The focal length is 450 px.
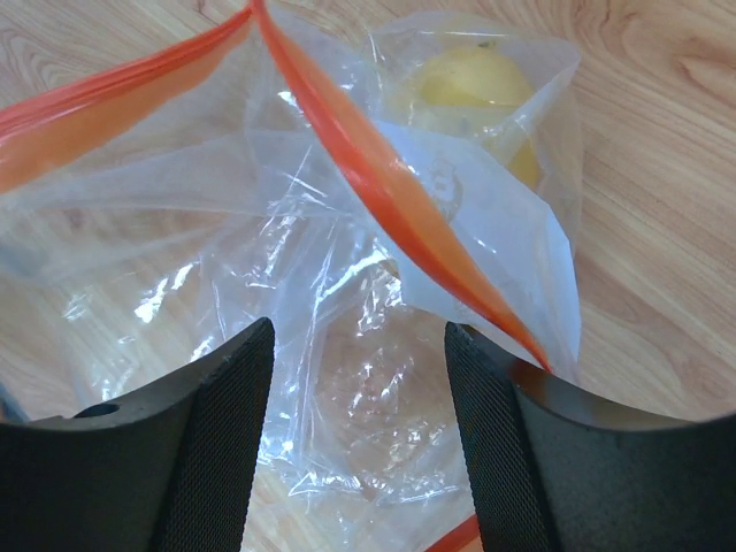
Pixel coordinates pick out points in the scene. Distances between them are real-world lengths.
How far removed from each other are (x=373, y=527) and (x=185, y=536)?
0.15m

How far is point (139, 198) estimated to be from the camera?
0.25m

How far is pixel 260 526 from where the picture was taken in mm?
224

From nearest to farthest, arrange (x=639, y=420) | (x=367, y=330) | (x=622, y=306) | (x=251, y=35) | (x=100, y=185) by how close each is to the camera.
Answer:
1. (x=639, y=420)
2. (x=622, y=306)
3. (x=367, y=330)
4. (x=251, y=35)
5. (x=100, y=185)

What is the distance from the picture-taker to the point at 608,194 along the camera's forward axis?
7.23 inches

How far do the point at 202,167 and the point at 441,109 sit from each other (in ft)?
0.42

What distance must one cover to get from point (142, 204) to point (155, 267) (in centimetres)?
3.7

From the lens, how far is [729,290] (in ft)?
0.56

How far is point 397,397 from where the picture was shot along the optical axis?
0.675 ft

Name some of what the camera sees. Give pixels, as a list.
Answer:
- red-orange zip strip [380, 173]

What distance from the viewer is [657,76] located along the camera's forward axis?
180mm

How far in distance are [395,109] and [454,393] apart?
0.14m

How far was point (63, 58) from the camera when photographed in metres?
0.27

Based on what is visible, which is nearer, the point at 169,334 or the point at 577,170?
the point at 577,170

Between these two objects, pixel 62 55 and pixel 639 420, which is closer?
pixel 639 420

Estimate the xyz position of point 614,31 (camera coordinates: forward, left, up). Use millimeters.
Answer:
(184, -106, 102)

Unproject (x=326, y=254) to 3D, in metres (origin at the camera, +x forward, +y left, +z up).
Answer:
(0.221, 0.018, 0.010)

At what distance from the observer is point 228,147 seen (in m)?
0.23
